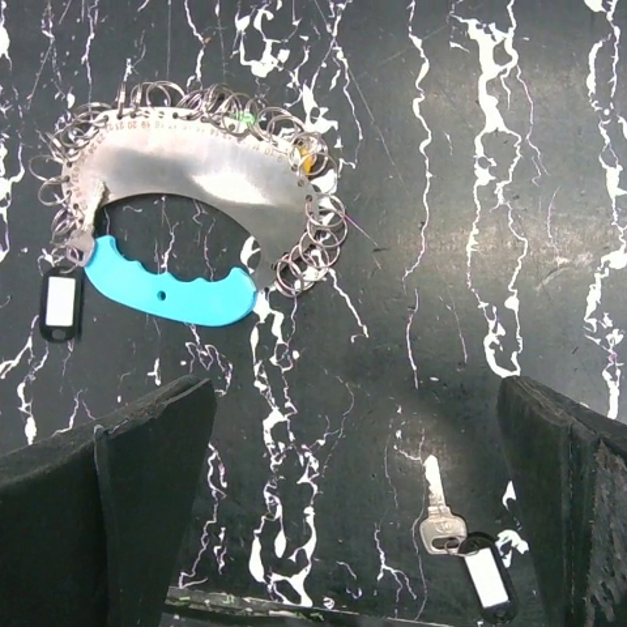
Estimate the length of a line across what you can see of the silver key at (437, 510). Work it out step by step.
Physical size ≈ 4.9 cm
Endpoints: (424, 463), (450, 553)
Apparent size = √((450 − 424)² + (553 − 463)²) = 94 px
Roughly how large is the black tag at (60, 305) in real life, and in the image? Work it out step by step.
Physical size ≈ 4.8 cm
Endpoints: (58, 342), (63, 267)
Apparent size = √((63 − 58)² + (342 − 267)²) = 75 px
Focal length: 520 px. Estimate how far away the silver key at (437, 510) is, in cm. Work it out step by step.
Distance from the camera = focal length × physical size ÷ apparent size = 520 × 4.9 ÷ 94 = 27.1 cm
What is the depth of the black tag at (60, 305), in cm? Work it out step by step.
Distance from the camera = focal length × physical size ÷ apparent size = 520 × 4.8 ÷ 75 = 33.3 cm
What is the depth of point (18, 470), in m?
0.079
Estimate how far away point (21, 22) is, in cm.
33.5
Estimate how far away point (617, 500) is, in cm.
8.1
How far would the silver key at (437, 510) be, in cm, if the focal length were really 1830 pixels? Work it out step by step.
Distance from the camera = focal length × physical size ÷ apparent size = 1830 × 4.9 ÷ 94 = 95.4 cm
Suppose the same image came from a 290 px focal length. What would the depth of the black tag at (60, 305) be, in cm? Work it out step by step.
Distance from the camera = focal length × physical size ÷ apparent size = 290 × 4.8 ÷ 75 = 18.6 cm
